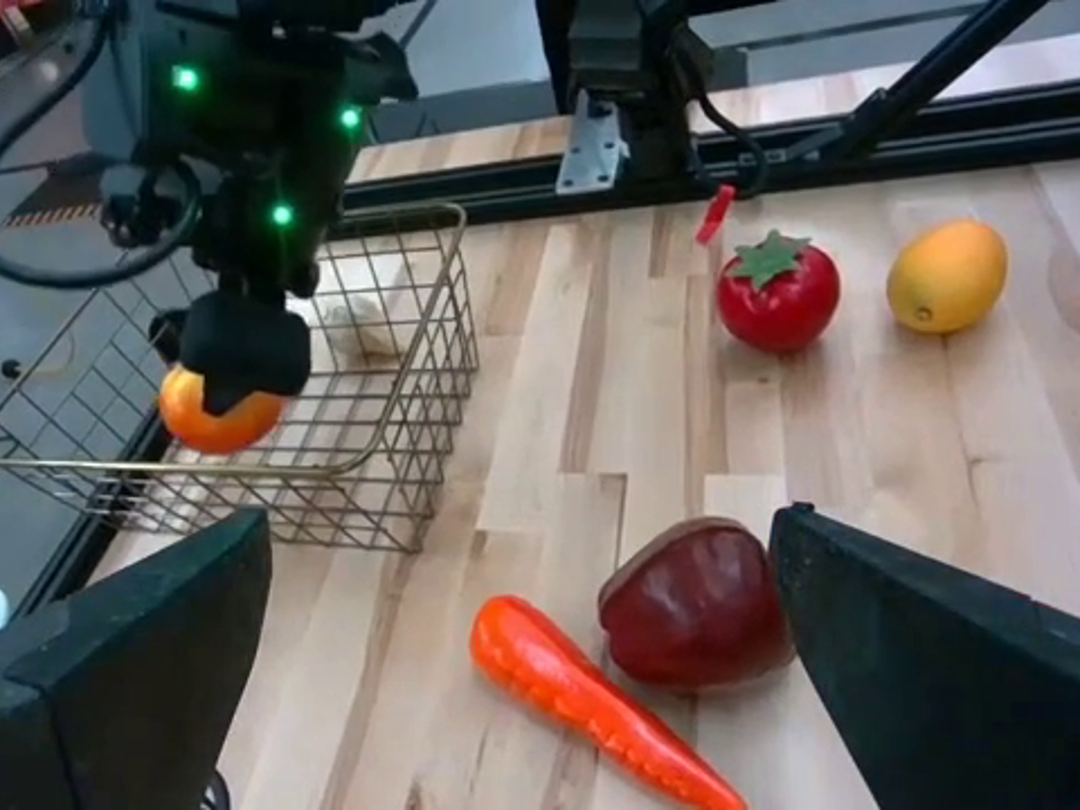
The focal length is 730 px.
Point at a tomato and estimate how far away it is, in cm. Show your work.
Pixel: (779, 298)
Edges: (742, 339), (812, 248)
Size in pixels = sqrt((812 - 742)**2 + (339 - 248)**2) = 115 px
Real size ~ 6.5 cm
Depth = focal length * real size / size in pixels = 730 * 6.5 / 115 = 41.3 cm
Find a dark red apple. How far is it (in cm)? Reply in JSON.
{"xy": [696, 606], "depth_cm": 30.3}
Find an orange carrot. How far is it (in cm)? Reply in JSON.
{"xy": [599, 689], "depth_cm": 32.8}
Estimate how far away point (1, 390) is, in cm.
241.9
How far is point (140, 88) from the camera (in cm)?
28.8
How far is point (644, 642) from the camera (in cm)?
31.7
